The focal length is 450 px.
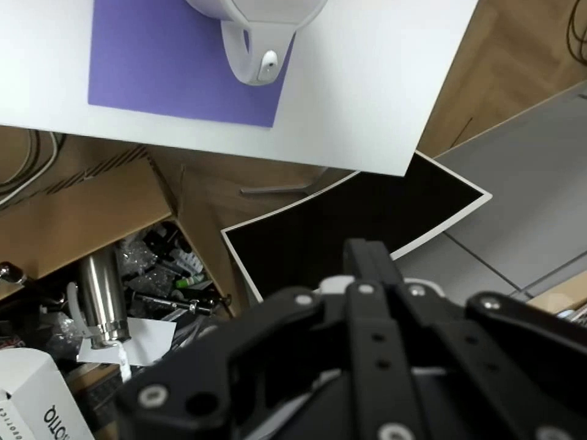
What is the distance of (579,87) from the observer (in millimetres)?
1907

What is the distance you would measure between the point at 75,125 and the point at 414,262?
1092mm

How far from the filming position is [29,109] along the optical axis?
0.54 meters

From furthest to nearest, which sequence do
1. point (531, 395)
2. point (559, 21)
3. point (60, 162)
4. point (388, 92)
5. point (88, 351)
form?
point (559, 21) → point (60, 162) → point (88, 351) → point (388, 92) → point (531, 395)

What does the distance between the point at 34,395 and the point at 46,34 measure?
754mm

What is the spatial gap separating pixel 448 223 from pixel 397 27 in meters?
0.71

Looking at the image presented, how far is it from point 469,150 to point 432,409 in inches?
73.08

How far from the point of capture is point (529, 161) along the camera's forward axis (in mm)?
1629

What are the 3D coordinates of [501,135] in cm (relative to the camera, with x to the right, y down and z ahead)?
(82.7, -33.6, 180.7)

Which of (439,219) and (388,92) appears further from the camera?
(439,219)

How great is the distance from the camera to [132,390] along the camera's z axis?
3.37 inches

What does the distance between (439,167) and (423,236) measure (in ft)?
0.91

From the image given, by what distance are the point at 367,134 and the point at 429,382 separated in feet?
2.29

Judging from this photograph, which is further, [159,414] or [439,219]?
[439,219]

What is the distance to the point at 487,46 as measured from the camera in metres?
1.64

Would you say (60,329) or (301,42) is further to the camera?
(60,329)

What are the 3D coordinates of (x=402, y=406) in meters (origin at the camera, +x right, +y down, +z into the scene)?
(0.018, 0.031, 0.075)

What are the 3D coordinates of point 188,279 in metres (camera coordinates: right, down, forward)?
(-0.300, 0.170, 1.268)

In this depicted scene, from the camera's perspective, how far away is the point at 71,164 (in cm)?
129.6

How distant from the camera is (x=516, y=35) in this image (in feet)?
5.49

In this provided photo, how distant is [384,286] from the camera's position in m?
0.14

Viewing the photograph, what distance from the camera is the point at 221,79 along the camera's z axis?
61.5 centimetres

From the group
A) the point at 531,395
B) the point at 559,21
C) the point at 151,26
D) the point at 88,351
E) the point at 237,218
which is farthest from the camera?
the point at 559,21
